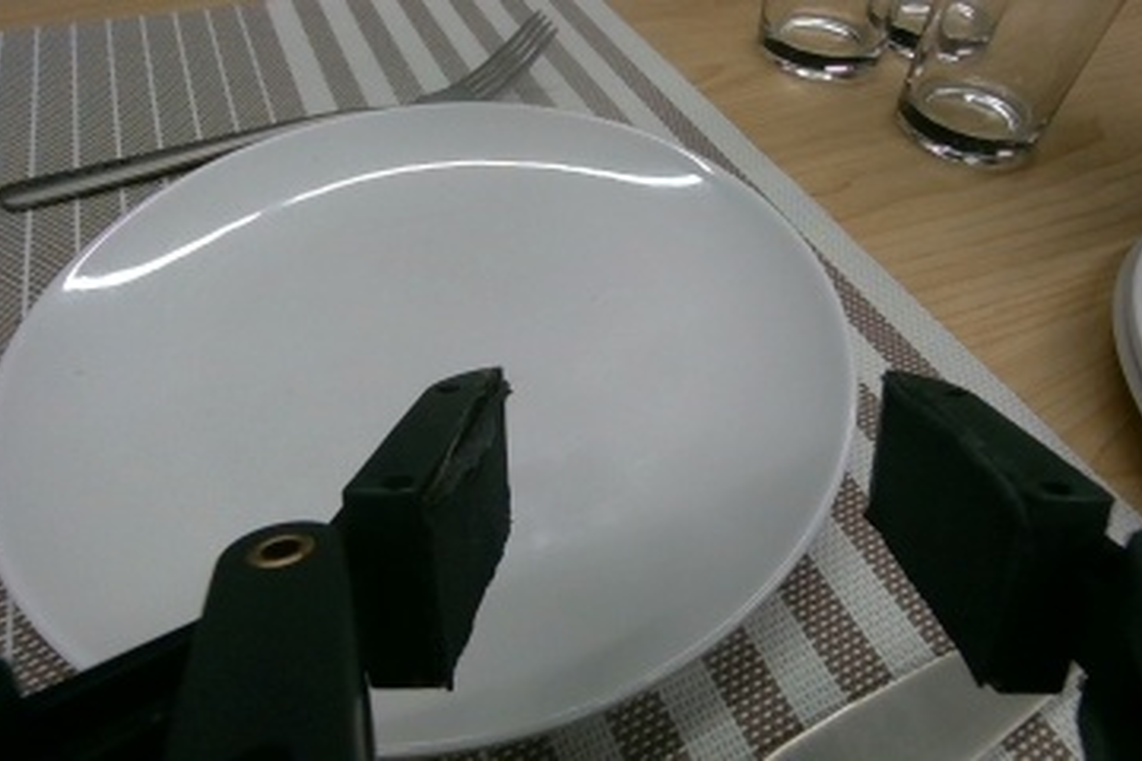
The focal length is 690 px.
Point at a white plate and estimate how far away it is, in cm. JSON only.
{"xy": [394, 318], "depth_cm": 19.0}
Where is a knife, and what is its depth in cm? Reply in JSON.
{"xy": [886, 727], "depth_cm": 13.6}
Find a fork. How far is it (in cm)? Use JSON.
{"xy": [131, 172], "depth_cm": 22.4}
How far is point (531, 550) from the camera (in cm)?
15.0
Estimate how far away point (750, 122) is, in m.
0.277
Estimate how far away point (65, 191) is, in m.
0.218
